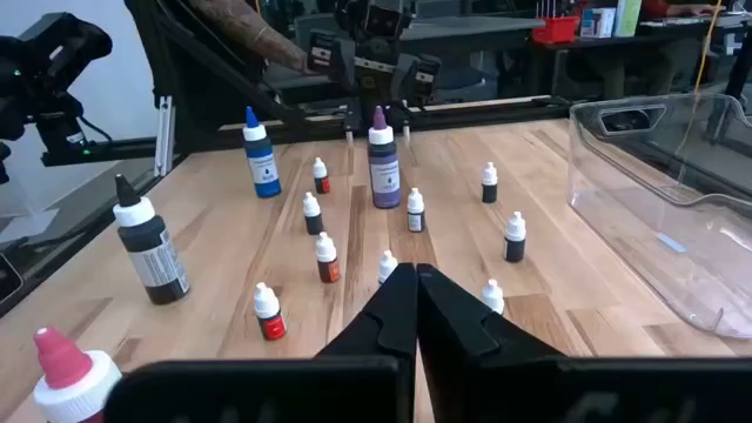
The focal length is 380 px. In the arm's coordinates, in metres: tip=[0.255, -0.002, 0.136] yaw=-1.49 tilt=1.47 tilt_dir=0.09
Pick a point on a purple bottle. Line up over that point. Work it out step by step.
Purple bottle: at (382, 147)
Where the gripper would land: below the image
Offset right in the image ~ -0.015 m
Offset up in the image ~ 0.330 m
Image right, in the arm's axes = (cos(yaw), sin(yaw)) = (cos(-1.49), sin(-1.49)) = (0.081, -0.997)
Image up, in the arm's axes = (-sin(yaw), cos(yaw)) = (0.997, 0.081)
Move = offset right * image right + offset up * image up = -0.015 * (0.081, -0.997) + 0.330 * (0.997, 0.081) = (0.328, 0.042) m
Target = tip + move = (0.255, -0.002) + (0.328, 0.042) = (0.583, 0.040) m
Length of the move = sqrt(0.328**2 + 0.042**2) = 0.331 m
Lined up before moving (within 0.02 m)? 0.331 >= 0.02, so no
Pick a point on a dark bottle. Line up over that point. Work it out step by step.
Dark bottle: at (142, 230)
Where the gripper would land: below the image
Offset right in the image ~ -0.216 m
Offset up in the image ~ 0.184 m
Image right, in the arm's axes = (cos(yaw), sin(yaw)) = (cos(-1.49), sin(-1.49)) = (0.081, -0.997)
Image up, in the arm's axes = (-sin(yaw), cos(yaw)) = (0.997, 0.081)
Move = offset right * image right + offset up * image up = -0.216 * (0.081, -0.997) + 0.184 * (0.997, 0.081) = (0.166, 0.230) m
Target = tip + move = (0.255, -0.002) + (0.166, 0.230) = (0.421, 0.228) m
Length of the move = sqrt(0.166**2 + 0.230**2) = 0.284 m
Lined up before moving (within 0.02 m)? 0.284 >= 0.02, so no
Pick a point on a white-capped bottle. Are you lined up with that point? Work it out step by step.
White-capped bottle: at (416, 206)
Where the gripper would land: below the image
Offset right in the image ~ 0.016 m
Offset up in the image ~ 0.273 m
Image right, in the arm's axes = (cos(yaw), sin(yaw)) = (cos(-1.49), sin(-1.49)) = (0.081, -0.997)
Image up, in the arm's axes = (-sin(yaw), cos(yaw)) = (0.997, 0.081)
Move = offset right * image right + offset up * image up = 0.016 * (0.081, -0.997) + 0.273 * (0.997, 0.081) = (0.273, 0.006) m
Target = tip + move = (0.255, -0.002) + (0.273, 0.006) = (0.528, 0.004) m
Length of the move = sqrt(0.273**2 + 0.006**2) = 0.273 m
Lined up (within 0.02 m)? 0.273 >= 0.02, so no
